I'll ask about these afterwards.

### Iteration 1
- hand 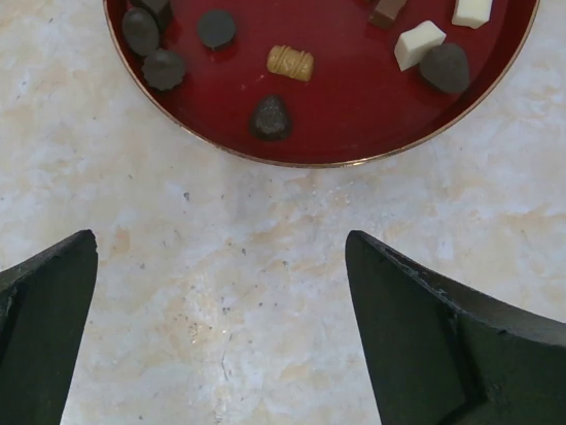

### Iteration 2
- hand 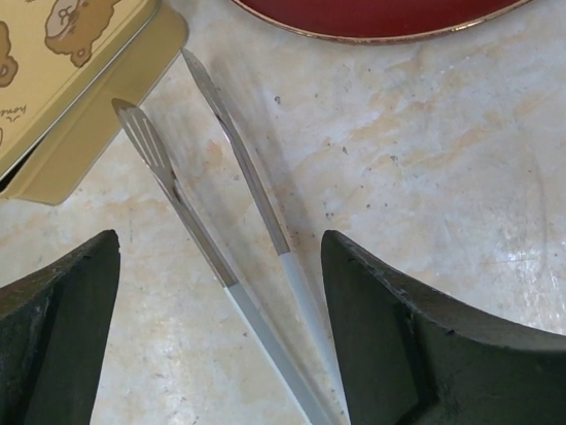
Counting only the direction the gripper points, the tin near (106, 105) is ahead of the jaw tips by 155mm.
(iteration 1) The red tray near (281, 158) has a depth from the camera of 299mm.
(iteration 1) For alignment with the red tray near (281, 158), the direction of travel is right.
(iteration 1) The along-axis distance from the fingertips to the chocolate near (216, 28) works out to 205mm.
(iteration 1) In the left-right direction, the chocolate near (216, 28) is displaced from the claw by 7mm left.
